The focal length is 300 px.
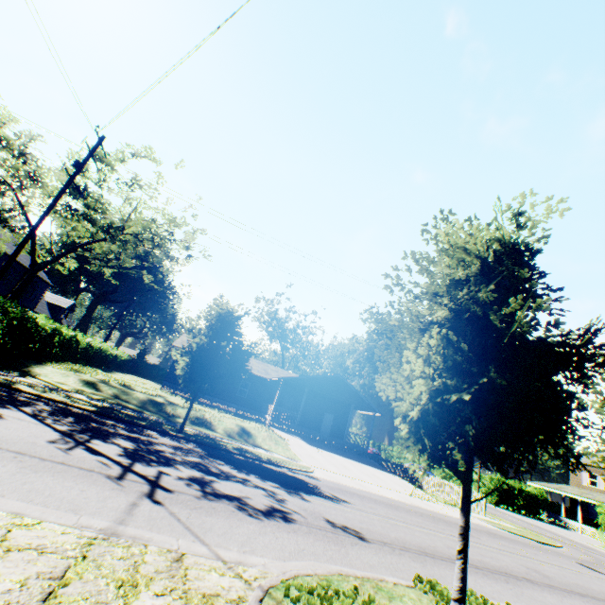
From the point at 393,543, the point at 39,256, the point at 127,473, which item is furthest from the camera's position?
the point at 39,256

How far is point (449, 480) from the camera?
41094 millimetres

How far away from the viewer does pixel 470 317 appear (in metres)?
5.21

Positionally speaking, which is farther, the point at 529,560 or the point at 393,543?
the point at 529,560

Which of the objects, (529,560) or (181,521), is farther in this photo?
(529,560)

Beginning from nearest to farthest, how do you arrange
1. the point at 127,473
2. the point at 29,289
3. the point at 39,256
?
the point at 127,473 → the point at 39,256 → the point at 29,289

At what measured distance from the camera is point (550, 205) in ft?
16.4

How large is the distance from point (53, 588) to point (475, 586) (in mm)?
7912

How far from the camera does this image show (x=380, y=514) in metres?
10.3

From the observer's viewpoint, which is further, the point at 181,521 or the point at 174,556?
the point at 181,521

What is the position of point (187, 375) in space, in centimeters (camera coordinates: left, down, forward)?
(498, 318, 1312)

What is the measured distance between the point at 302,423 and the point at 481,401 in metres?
30.2

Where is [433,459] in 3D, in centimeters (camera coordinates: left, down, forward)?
(-236, 284, 545)

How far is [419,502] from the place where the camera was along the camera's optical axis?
16.2m

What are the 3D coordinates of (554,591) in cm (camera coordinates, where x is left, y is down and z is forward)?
(-677, 776, 812)

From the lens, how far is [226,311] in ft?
45.5

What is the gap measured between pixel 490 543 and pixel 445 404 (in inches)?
454

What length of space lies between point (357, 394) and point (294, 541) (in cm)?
2552

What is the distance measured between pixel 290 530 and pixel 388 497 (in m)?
10.6

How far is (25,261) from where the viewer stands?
31.9 meters

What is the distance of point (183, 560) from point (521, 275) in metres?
6.44

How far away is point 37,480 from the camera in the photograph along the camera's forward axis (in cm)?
470

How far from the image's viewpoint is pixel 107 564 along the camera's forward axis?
3.29 meters
